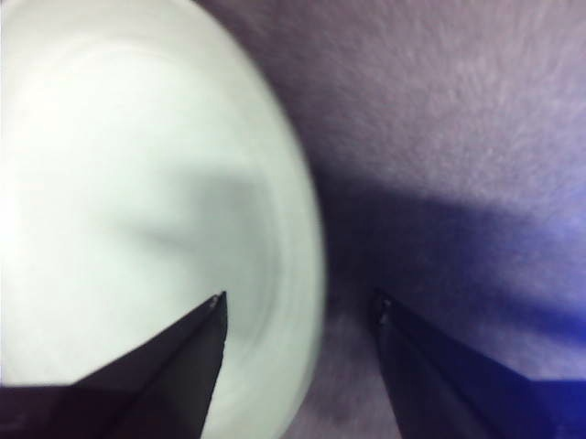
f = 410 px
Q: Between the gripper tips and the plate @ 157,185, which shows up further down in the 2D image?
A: the gripper tips
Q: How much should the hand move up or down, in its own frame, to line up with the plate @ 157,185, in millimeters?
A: up 27 mm
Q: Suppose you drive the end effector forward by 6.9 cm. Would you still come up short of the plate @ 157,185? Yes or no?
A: no
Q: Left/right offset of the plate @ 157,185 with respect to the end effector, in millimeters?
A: left 56 mm
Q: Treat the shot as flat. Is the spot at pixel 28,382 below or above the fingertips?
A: below
